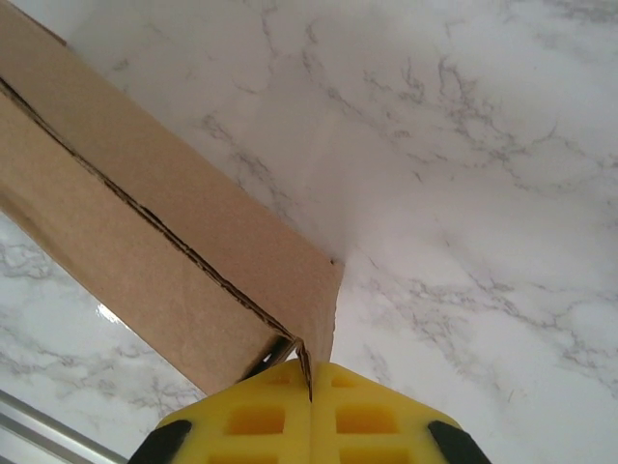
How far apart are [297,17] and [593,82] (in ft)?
0.714

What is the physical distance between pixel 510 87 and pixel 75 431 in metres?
0.416

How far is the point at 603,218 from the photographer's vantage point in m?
0.263

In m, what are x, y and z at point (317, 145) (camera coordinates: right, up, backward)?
(0.006, 0.066, -0.282)

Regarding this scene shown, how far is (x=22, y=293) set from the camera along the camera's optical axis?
0.300m

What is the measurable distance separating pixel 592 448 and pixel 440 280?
15.2 cm

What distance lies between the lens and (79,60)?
30.3cm

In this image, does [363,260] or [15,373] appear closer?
[363,260]

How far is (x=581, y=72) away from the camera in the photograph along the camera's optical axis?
26.7cm

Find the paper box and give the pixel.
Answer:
(146,243)

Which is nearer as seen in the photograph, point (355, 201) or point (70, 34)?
point (355, 201)

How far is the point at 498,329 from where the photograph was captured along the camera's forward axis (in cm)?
26.7

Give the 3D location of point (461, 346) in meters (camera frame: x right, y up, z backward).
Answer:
(0.108, -0.079, -0.269)

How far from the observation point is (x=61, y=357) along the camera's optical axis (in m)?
0.296

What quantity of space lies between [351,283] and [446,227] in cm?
8.0

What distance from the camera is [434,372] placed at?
27.0cm

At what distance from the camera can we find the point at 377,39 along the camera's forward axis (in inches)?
11.03
